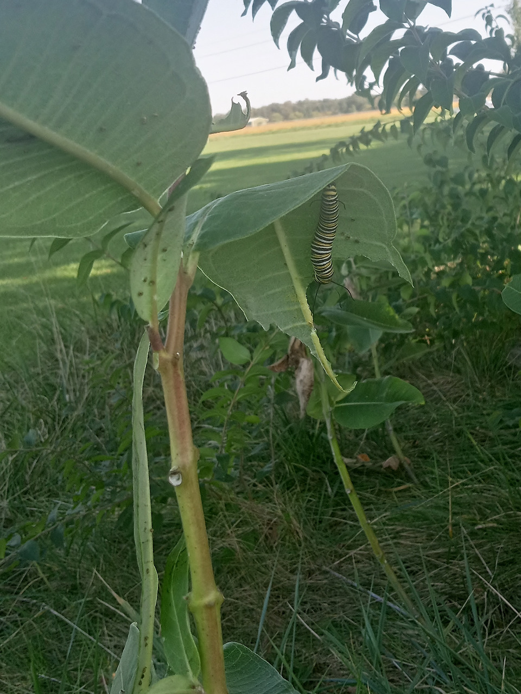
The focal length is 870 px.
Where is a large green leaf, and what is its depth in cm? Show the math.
Position in the image: (284, 238)
Opposite edges: (205, 273), (391, 205)
Apparent span = sqrt((391 - 205)^2 + (273 - 205)^2) = 198 px
Real span: about 7.2 cm
Distance = focal length * real span / apparent span = 870 * 7.2 / 198 = 31.6 cm
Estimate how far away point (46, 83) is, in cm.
25.2
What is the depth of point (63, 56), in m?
0.249
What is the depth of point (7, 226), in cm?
27.3
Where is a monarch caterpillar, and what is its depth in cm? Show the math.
Position in the image: (325, 238)
Opposite edges: (312, 311), (329, 183)
Apparent span = sqrt((329 - 312)^2 + (311 - 183)^2) = 129 px
Real span: about 4.9 cm
Distance = focal length * real span / apparent span = 870 * 4.9 / 129 = 33.0 cm
